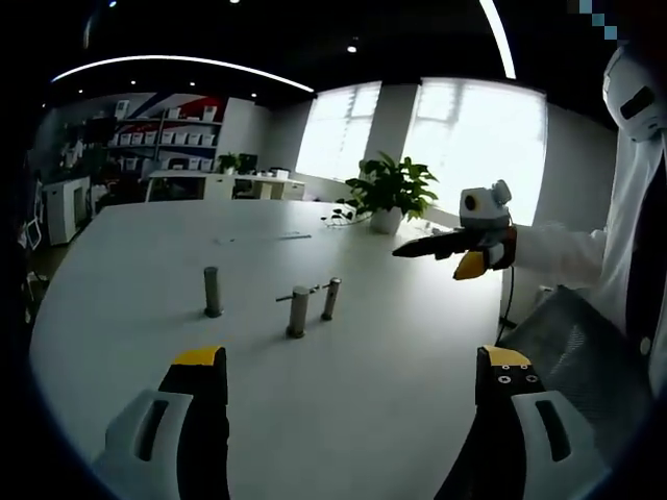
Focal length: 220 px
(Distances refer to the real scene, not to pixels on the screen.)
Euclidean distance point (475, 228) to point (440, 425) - 27.4 centimeters
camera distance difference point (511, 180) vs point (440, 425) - 165.9 centimeters
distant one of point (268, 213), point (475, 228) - Point (268, 213)
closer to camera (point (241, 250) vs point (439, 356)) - Point (439, 356)
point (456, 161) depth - 222.2 centimeters
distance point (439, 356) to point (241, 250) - 44.8 centimeters
